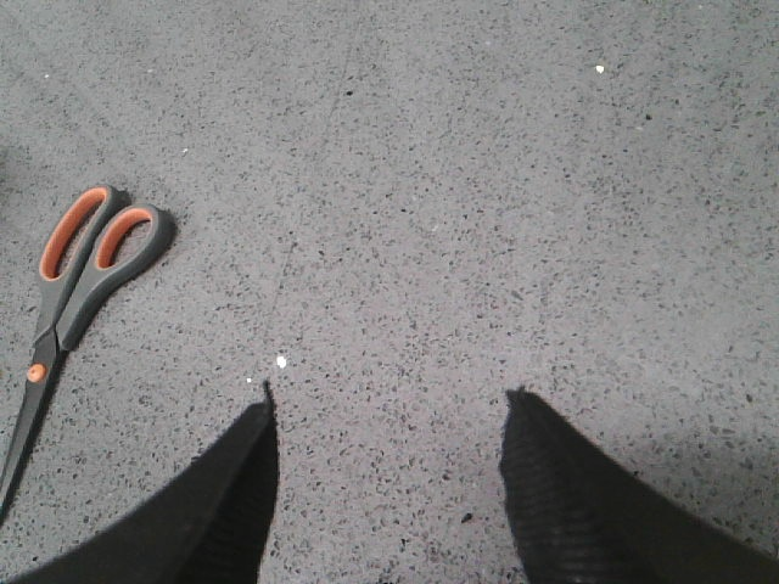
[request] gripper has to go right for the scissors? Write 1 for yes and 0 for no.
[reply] 0
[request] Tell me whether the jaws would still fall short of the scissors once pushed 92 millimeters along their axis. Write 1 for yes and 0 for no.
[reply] 1
